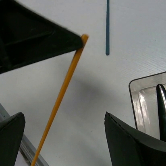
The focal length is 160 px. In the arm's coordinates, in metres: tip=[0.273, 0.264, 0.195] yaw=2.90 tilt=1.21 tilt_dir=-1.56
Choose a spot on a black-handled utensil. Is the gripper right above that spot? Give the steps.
Black-handled utensil: at (163, 112)
Going straight down, the gripper lands at: (121, 128)
Error right in the picture ≈ 0.071 m
Error up in the picture ≈ 0.021 m
Picture right, in the arm's axes = (cos(yaw), sin(yaw)) = (cos(2.90), sin(2.90)) = (-0.971, 0.239)
Picture up, in the arm's axes = (-sin(yaw), cos(yaw)) = (-0.239, -0.971)
Move = error right × picture right + error up × picture up = 0.071 × (-0.971, 0.239) + 0.021 × (-0.239, -0.971) = (-0.074, -0.003) m
New position = tip + move = (0.273, 0.264) + (-0.074, -0.003) = (0.199, 0.261) m
Distance to move = √((-0.074)² + (-0.003)²) = 0.074 m
Lined up (within 0.02 m)? 0.074 ≥ 0.02, so no
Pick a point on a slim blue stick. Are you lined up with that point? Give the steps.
Slim blue stick: at (107, 28)
Going straight down, the gripper lands at: (121, 128)
Error right in the picture ≈ -0.009 m
Error up in the picture ≈ 0.214 m
Picture right, in the arm's axes = (cos(yaw), sin(yaw)) = (cos(2.90), sin(2.90)) = (-0.971, 0.239)
Picture up, in the arm's axes = (-sin(yaw), cos(yaw)) = (-0.239, -0.971)
Move = error right × picture right + error up × picture up = -0.009 × (-0.971, 0.239) + 0.214 × (-0.239, -0.971) = (-0.042, -0.210) m
New position = tip + move = (0.273, 0.264) + (-0.042, -0.210) = (0.231, 0.054) m
Distance to move = √((-0.042)² + (-0.210)²) = 0.214 m
Lined up (within 0.02 m)? 0.214 ≥ 0.02, so no
